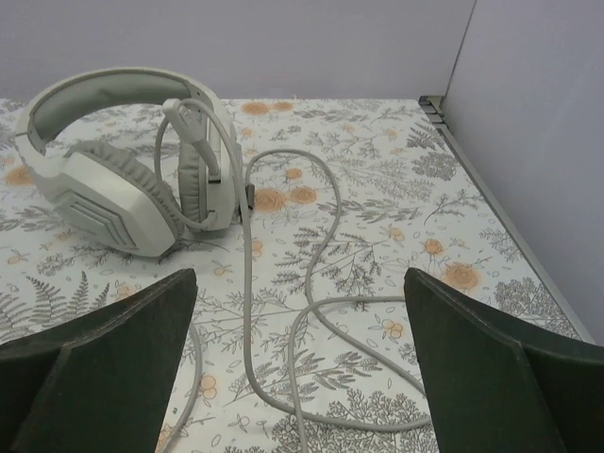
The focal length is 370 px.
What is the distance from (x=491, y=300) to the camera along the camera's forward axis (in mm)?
319

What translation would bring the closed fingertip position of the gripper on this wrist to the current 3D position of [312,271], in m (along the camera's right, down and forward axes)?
(0.011, 0.017, 0.180)

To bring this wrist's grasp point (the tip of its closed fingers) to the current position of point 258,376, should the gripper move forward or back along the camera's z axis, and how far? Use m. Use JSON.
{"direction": "forward", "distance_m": 0.111}

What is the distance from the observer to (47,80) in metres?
0.525

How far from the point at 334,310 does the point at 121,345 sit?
0.228 m

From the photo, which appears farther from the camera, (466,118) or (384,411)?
(466,118)

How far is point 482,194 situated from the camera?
1.443ft

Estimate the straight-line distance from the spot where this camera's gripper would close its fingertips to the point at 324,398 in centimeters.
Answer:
14.1

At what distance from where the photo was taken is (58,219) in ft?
1.164

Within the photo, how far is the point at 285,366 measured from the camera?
0.266m

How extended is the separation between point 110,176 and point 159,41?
0.326m

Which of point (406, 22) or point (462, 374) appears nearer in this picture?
point (462, 374)

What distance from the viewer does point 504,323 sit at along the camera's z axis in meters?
0.089

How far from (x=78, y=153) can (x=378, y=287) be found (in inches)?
10.25

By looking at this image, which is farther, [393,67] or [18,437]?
[393,67]

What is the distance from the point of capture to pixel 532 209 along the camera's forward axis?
40.4 centimetres

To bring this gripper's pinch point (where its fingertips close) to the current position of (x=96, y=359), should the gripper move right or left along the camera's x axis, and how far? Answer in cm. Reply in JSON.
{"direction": "left", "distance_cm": 4.2}

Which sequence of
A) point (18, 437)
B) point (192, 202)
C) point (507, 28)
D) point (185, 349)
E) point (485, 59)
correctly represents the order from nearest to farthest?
point (18, 437), point (185, 349), point (192, 202), point (507, 28), point (485, 59)

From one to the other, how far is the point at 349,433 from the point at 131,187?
0.229m

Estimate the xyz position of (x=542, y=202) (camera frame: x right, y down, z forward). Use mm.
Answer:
(257, -30, 393)

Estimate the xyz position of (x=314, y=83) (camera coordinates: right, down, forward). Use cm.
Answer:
(1.9, -22.6, 56.7)

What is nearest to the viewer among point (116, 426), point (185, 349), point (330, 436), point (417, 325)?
point (116, 426)

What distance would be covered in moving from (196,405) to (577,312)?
33.8 cm

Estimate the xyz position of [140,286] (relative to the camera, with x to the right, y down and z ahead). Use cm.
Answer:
(-13.4, 4.6, 30.6)

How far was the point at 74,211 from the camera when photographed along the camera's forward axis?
0.926 ft

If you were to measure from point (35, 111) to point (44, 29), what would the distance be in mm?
247

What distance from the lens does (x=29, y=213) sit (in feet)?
1.173
